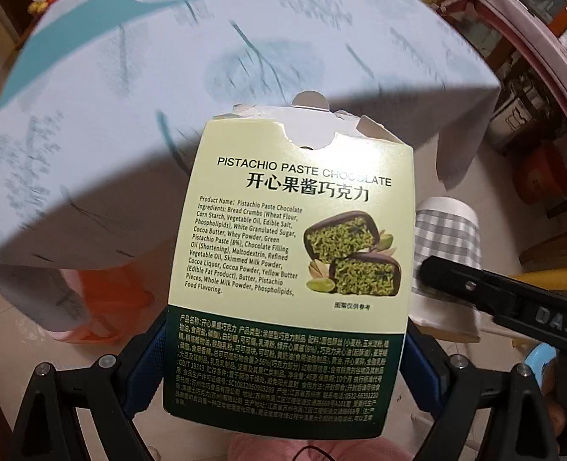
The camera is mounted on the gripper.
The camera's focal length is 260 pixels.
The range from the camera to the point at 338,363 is 86 mm.
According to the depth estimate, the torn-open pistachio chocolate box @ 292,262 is 94 mm from the camera.
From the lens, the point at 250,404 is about 84 mm away.
